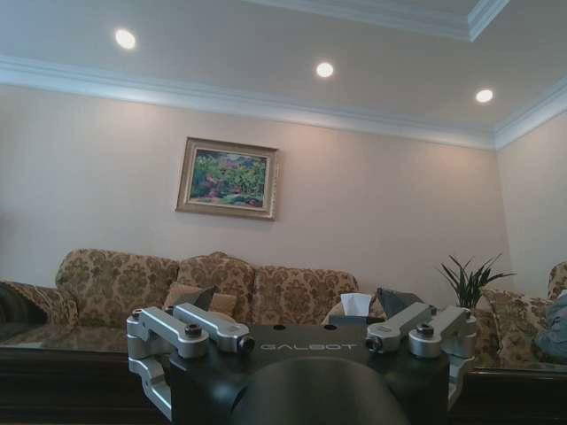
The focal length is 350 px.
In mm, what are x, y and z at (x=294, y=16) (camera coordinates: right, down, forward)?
(88, -1268, 2189)

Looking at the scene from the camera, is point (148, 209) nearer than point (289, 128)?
Yes

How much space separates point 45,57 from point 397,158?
9.788ft

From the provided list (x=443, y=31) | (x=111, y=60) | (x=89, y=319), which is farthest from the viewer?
(x=111, y=60)

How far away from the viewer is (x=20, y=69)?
2.702 metres

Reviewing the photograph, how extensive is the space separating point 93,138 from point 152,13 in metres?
1.045

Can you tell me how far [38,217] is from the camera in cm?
243.6

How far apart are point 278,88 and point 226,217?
45.74 inches

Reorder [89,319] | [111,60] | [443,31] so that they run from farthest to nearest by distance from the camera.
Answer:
1. [111,60]
2. [443,31]
3. [89,319]

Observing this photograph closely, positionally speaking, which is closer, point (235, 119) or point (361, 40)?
point (361, 40)

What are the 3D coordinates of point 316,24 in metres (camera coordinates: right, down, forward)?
(0.234, -1.245, 2.241)

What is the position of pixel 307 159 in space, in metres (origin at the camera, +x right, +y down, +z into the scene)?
(0.228, -0.464, 2.906)

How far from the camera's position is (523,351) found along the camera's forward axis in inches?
51.61

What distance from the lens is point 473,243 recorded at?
9.641 feet

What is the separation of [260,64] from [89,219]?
170.8 cm

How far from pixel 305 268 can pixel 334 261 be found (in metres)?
0.241

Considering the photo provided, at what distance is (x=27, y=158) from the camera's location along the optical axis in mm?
2540

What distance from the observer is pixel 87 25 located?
7.707ft

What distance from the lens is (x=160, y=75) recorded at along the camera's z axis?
2.804 meters

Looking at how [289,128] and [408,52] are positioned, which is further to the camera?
[289,128]

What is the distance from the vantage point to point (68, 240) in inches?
95.54

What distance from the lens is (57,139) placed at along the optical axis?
261.9 centimetres

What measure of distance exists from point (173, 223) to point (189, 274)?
509 millimetres
